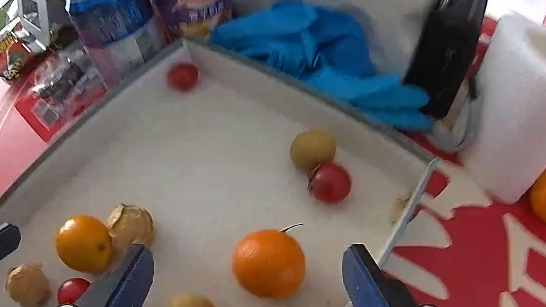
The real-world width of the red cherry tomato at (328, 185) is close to 2.3 centimetres.
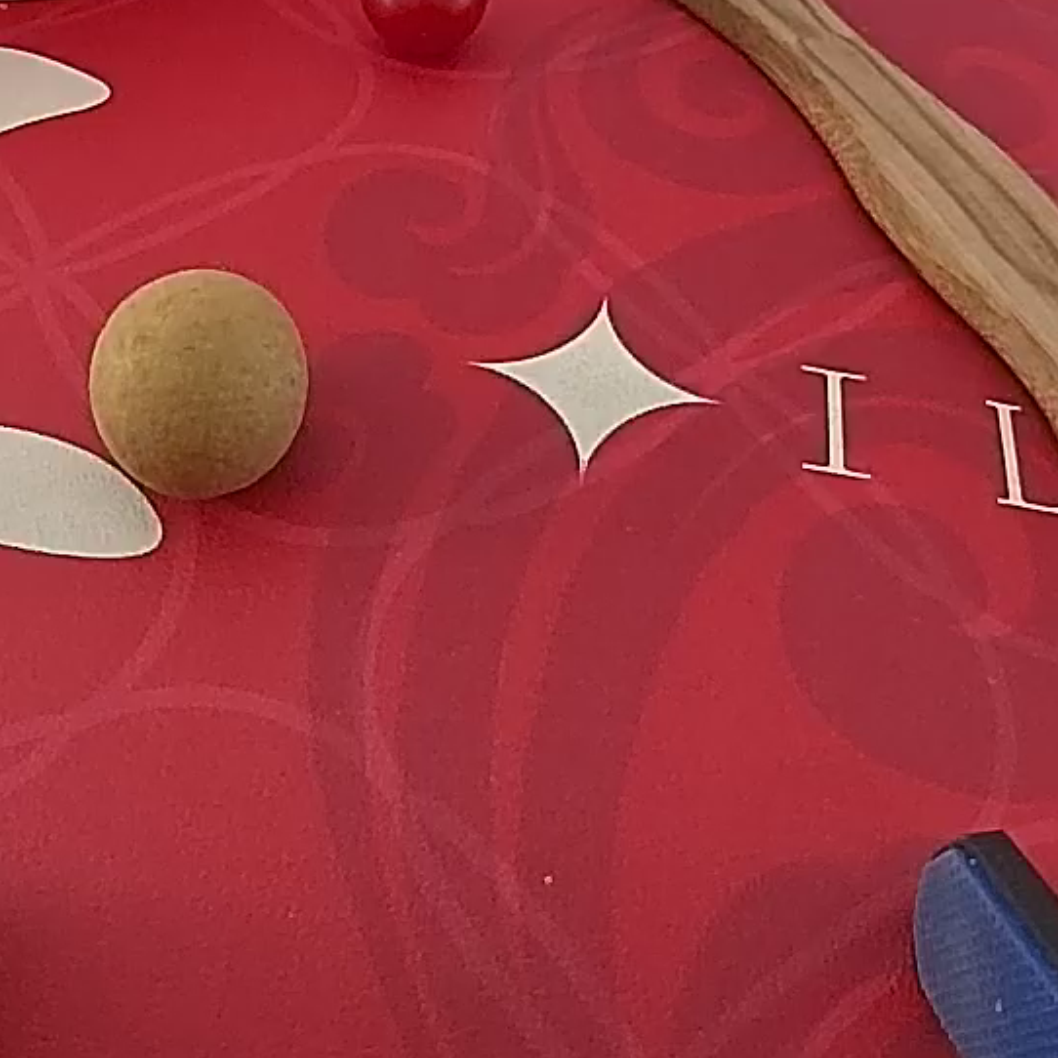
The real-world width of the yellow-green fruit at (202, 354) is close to 2.4 centimetres.
